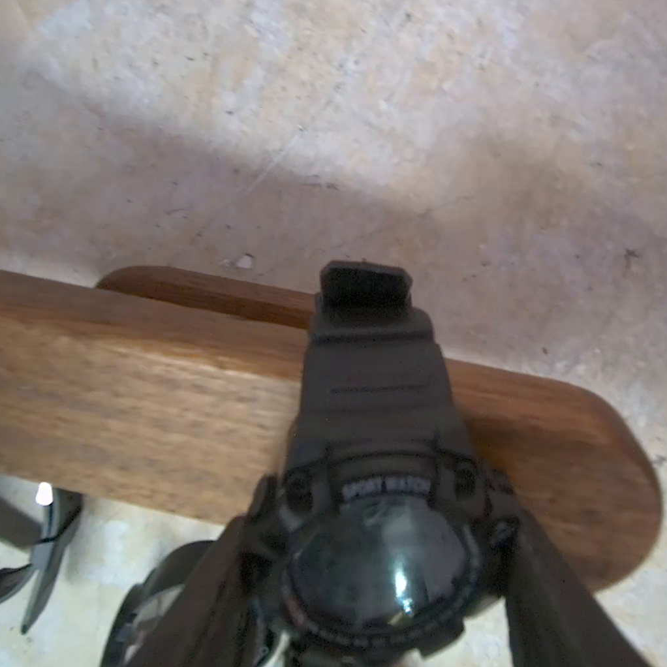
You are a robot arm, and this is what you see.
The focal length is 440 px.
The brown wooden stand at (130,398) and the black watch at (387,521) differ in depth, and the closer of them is the black watch.
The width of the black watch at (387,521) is 4.5 cm.
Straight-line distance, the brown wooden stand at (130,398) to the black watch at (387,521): 6.7 cm.
